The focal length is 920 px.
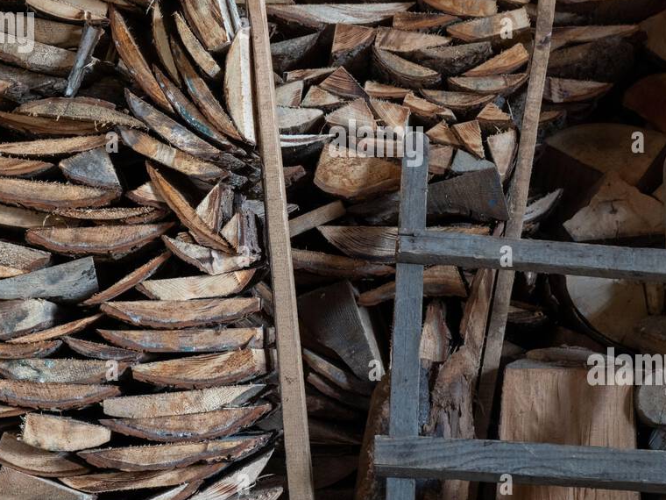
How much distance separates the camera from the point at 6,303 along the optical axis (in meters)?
2.08

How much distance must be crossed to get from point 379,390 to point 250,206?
54cm

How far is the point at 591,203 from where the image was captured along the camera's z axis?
7.89 feet

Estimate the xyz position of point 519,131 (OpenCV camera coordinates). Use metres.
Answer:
(0.50, -0.32, 2.42)

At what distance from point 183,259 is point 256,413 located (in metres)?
0.41

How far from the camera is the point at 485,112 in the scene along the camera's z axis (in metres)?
2.39

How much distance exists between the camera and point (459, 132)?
2.34 metres

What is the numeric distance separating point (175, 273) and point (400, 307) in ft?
1.83

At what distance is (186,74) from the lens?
82.5 inches

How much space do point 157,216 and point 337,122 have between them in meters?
0.53

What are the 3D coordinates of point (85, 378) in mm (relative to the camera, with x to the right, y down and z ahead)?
(-552, 285, 2105)

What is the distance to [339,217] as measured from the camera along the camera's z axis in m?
2.35

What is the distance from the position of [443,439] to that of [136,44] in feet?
3.63

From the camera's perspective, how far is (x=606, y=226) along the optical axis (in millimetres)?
2389

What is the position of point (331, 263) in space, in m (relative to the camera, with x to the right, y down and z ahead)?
(0.00, 0.03, 2.32)

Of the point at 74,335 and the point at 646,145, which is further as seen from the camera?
the point at 646,145

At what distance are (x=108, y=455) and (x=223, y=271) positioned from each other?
476 mm

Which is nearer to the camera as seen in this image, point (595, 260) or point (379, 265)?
point (595, 260)

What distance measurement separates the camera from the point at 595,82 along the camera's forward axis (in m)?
2.59

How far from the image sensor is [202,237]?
2121mm
